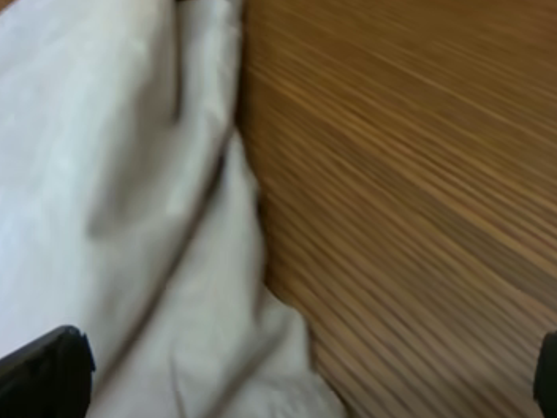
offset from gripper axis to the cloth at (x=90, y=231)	left 8.7 centimetres, then down 3.5 centimetres
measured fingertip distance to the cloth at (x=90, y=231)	13.7 centimetres
